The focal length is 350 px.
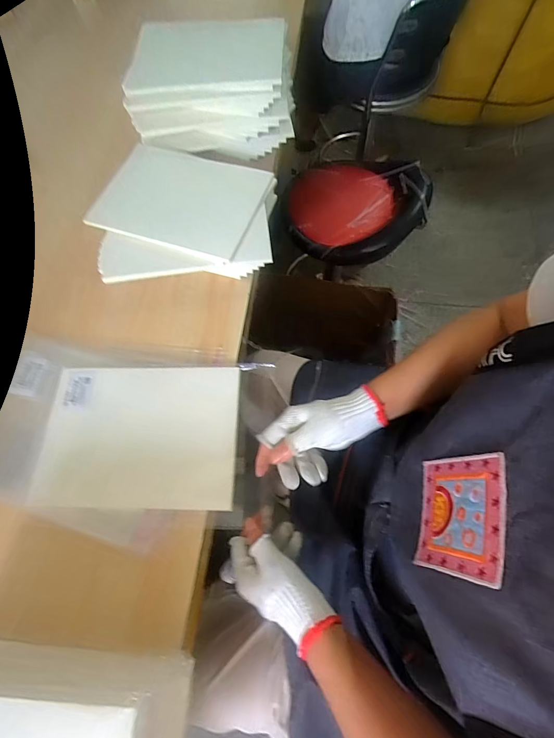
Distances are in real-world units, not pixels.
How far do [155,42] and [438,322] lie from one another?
1255 mm

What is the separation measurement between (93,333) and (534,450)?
0.55 m

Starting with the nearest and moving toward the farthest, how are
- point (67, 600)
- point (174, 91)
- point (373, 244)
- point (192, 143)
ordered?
point (67, 600) < point (174, 91) < point (192, 143) < point (373, 244)

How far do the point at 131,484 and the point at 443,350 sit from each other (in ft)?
1.33

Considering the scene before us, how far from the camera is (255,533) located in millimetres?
404

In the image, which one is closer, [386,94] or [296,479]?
[296,479]

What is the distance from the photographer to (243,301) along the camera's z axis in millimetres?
541

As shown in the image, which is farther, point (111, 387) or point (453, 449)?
point (111, 387)

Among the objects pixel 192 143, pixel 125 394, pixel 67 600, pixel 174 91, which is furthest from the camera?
pixel 192 143

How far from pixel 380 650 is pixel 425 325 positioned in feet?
4.09

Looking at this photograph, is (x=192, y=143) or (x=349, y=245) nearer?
(x=192, y=143)

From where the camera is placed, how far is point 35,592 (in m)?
0.40

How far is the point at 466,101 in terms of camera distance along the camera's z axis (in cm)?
165.7

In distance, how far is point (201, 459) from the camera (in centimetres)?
46.2

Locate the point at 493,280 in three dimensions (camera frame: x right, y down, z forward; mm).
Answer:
(924, -378, 1492)

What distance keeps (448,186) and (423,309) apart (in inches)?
23.53

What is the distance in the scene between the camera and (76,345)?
522 millimetres

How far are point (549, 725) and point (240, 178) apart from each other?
2.209 feet

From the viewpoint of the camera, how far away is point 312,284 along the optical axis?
37.58 inches

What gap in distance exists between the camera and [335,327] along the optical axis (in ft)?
3.54

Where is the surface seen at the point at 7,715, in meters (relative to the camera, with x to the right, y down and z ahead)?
(-0.184, 0.237, 0.239)

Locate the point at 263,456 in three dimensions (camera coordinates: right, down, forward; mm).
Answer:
(-16, 103, 409)

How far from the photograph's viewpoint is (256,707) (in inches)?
16.38
